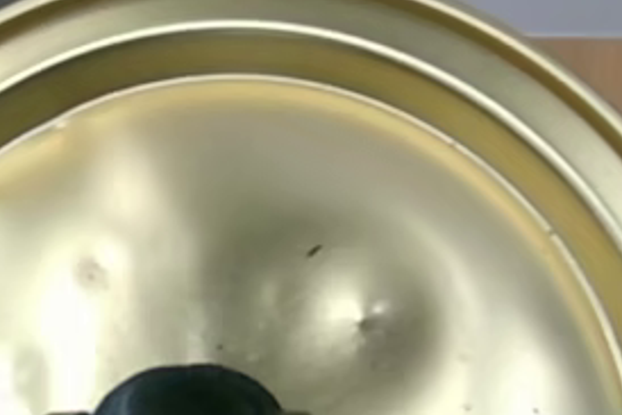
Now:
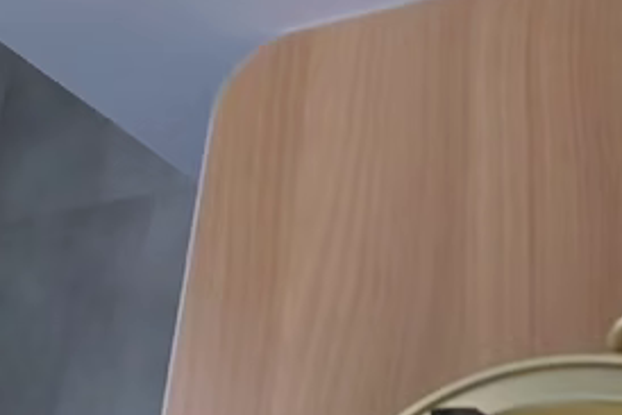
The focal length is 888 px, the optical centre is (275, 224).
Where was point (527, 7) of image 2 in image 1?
hidden
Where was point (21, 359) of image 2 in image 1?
out of view
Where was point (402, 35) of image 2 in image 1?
hidden
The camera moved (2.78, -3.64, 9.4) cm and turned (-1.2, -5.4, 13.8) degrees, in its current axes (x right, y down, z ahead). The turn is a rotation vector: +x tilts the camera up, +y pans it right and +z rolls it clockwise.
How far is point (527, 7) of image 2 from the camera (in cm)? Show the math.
Same point in image 1: hidden, so can't triangulate
Depth by eye: about 39.8 cm
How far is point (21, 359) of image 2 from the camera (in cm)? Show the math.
Same point in image 1: out of view, so can't triangulate
Depth by eye: about 149.9 cm
